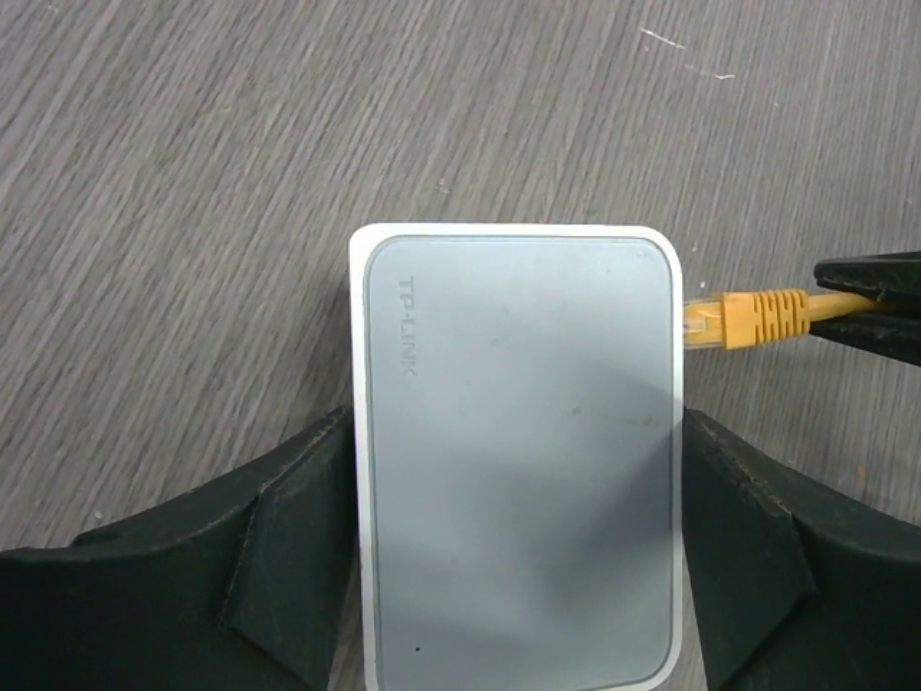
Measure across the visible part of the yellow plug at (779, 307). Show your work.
Real size ≈ 1.1 cm
Edges: (779, 291), (781, 337)
Apparent size = √((781 − 779)² + (337 − 291)²) = 46 px
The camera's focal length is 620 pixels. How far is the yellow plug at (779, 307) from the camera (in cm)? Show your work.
Depth = focal length × real size / apparent size = 620 × 1.1 / 46 = 14.8 cm
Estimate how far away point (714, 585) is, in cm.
11.2
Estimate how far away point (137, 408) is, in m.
0.138
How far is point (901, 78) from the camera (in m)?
0.248
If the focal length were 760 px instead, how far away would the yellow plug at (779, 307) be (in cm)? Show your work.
Depth = focal length × real size / apparent size = 760 × 1.1 / 46 = 18.2 cm
